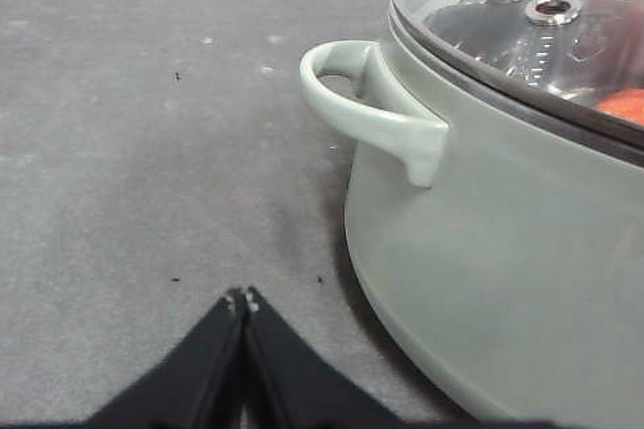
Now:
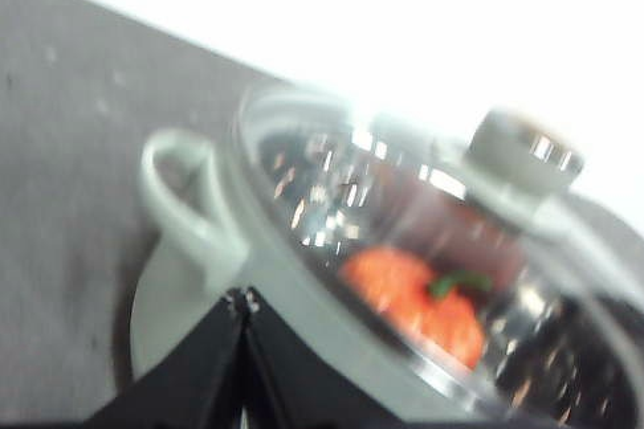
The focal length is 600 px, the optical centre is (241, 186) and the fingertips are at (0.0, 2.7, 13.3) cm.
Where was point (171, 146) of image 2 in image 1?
[328, 52]
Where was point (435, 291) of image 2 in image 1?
out of view
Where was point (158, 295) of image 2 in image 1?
[366, 213]
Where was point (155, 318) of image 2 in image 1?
[370, 235]
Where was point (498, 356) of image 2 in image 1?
out of view
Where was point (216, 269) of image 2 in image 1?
[416, 150]
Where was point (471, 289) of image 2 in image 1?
out of view
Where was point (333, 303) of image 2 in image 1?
[589, 140]
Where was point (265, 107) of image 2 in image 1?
out of view
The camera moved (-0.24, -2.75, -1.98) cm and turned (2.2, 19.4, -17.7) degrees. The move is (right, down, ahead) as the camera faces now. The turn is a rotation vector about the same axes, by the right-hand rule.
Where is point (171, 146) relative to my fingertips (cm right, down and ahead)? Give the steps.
Same point in image 1: (328, 52)
Lens distortion: small
Corrected for the turn = (328, 52) rotated by (-2.2, -19.4, 17.7) degrees = (159, 77)
Shift in y = 77 - 146 = -69 px
Pixels from centre = 77 - 186 = -109 px
Depth = (focal length * move down - pixels from centre * move ahead) / shift = (600 * (-2.75) - (-109) * (-1.98)) / (-69) = (-1650 - 215.82) / (-69) = -1865.82 / (-69) = 27.0 cm
Right of the camera = (x - centre x) * depth / focal length = (171 - 241) * 27.0 / 600 = -3.1 cm
Down from the camera = (y - centre y) * depth / focal length = (146 - 186) * 27.0 / 600 = -1.8 cm
Offset = (right, down, depth) - fingertips = (-3.1, -1.8, 27.0) - (0.0, 2.7, 13.3) = (-3.1, -4.5, 13.7) cm
Between the fingers? no
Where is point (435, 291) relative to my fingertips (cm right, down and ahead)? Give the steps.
Same point in image 1: out of view, so can't triangulate
Depth by eye ~ 31.5 cm
Right of the camera = (x - centre x) * depth / focal length = (435 - 241) * 31.5 / 600 = 10.2 cm
Down from the camera = (y - centre y) * depth / focal length = (291 - 186) * 31.5 / 600 = 5.5 cm
Offset = (right, down, depth) - fingertips = (10.2, 5.5, 31.5) - (0.0, 2.7, 13.3) = (10.2, 2.8, 18.2) cm
Between the fingers? no
